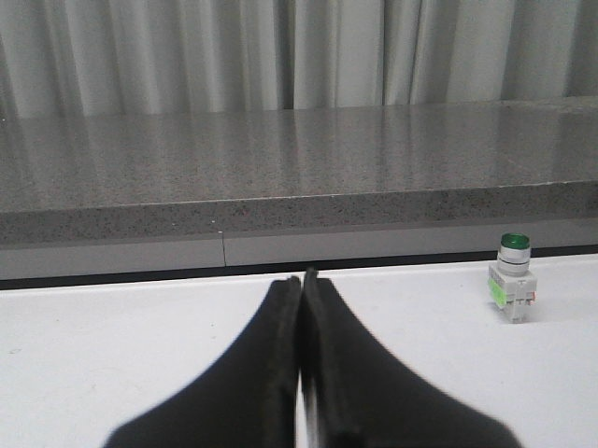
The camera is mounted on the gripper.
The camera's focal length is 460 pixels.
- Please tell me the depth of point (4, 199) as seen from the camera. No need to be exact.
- 54 centimetres
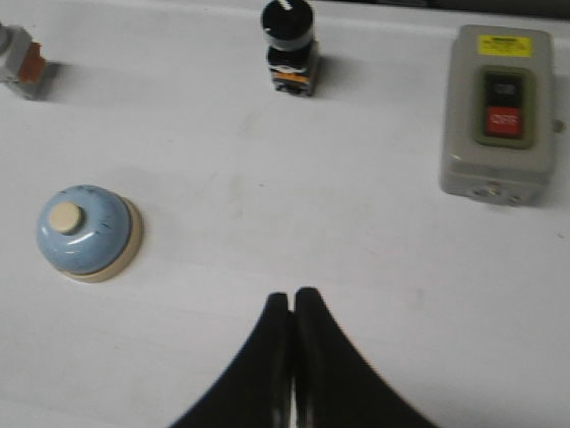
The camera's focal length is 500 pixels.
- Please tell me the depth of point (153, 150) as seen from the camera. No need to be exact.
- 37 centimetres
